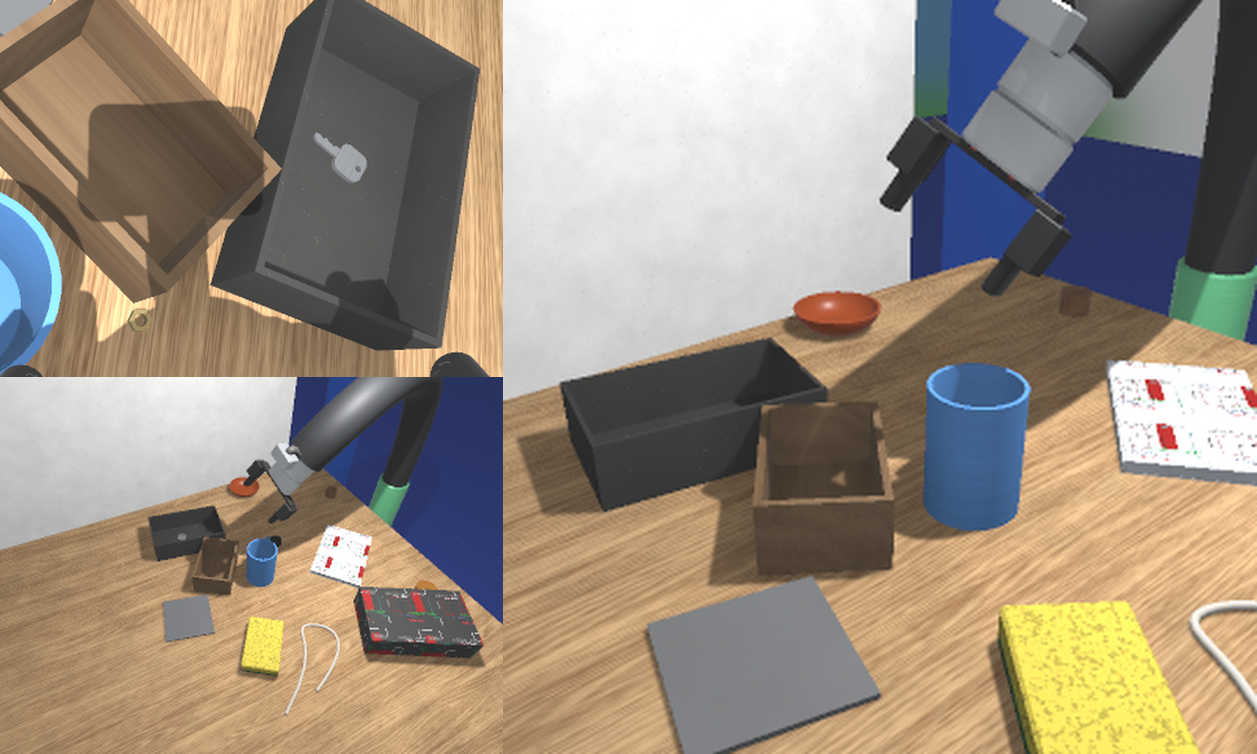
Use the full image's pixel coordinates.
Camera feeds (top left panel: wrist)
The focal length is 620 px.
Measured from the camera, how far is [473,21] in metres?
0.469

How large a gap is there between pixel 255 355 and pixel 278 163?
10.2 cm

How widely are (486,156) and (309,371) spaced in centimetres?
20.7

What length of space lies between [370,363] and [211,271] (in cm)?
10.8

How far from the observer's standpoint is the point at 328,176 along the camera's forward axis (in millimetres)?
368

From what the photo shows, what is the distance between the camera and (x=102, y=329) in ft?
0.948

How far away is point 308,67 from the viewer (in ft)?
1.053

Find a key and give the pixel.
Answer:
[343,159]

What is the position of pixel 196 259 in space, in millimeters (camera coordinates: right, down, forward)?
(-24, 30, 264)

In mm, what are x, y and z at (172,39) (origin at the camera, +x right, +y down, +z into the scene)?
(-45, -85, 348)

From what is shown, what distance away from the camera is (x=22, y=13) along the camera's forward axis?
12.10 inches

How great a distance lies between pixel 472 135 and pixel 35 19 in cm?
30.5

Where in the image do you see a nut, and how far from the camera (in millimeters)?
[145,320], 297 millimeters

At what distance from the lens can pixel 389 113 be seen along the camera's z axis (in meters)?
0.403

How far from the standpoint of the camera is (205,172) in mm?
332

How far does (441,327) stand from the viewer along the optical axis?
31.4 cm

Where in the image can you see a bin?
[111,135]
